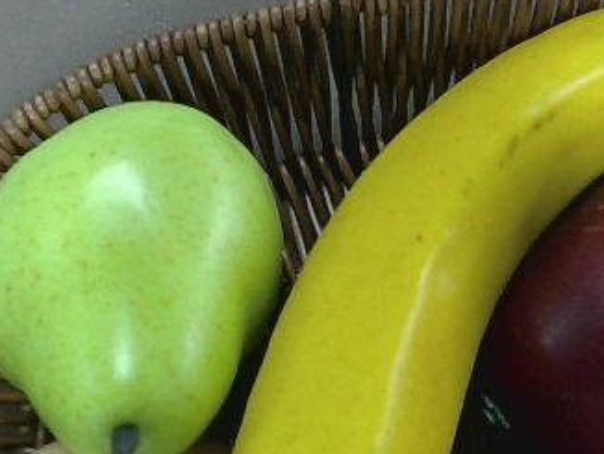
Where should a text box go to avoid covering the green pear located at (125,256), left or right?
right
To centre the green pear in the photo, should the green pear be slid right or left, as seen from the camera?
right
